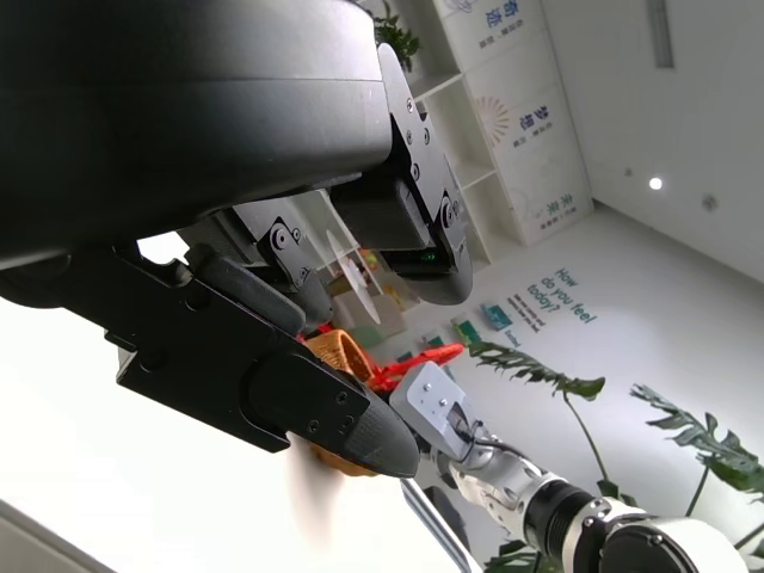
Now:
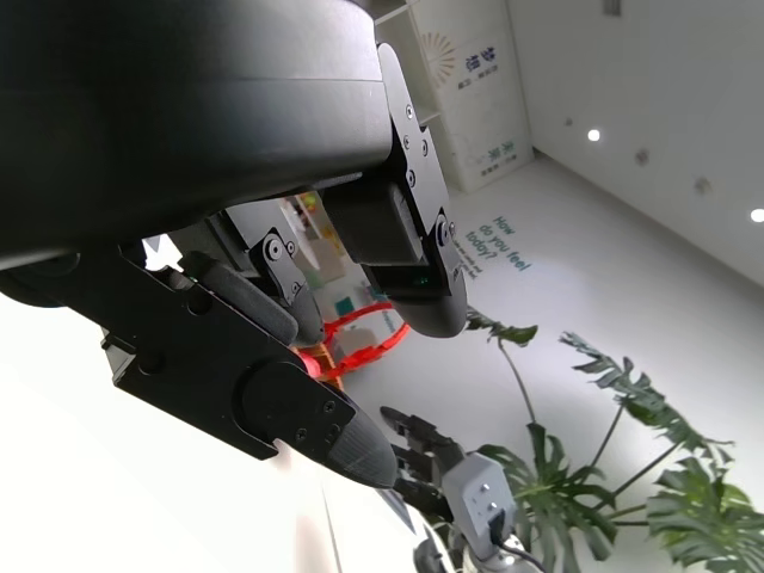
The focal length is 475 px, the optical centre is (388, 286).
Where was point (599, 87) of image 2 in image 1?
[658, 137]
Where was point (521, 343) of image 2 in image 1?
[588, 396]
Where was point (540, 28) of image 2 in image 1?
[592, 84]
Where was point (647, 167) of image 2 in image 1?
[716, 213]
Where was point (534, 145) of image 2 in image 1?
[593, 196]
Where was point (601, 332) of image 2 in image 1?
[678, 387]
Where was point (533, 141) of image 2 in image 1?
[592, 193]
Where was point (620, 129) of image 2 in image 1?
[683, 177]
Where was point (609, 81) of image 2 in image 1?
[667, 130]
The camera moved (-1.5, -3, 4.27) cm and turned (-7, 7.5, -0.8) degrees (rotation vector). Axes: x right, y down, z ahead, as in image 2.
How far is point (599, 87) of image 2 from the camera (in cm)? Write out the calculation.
Same point in image 1: (658, 137)
Lens distortion: small
Without the rotation = (658, 137) rotated by (7, -7.5, 0.8) degrees = (593, 86)
Parallax in x = 593 - 599 = -6 px, too small to triangulate
Depth by eye ≈ 295.6 cm
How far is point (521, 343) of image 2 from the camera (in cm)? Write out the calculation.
Same point in image 1: (588, 396)
Lens distortion: small
Without the rotation = (588, 396) rotated by (7, -7.5, 0.8) degrees = (514, 335)
Parallax in y = 335 - 343 = -8 px, too small to triangulate
Depth by eye ≈ 217.2 cm
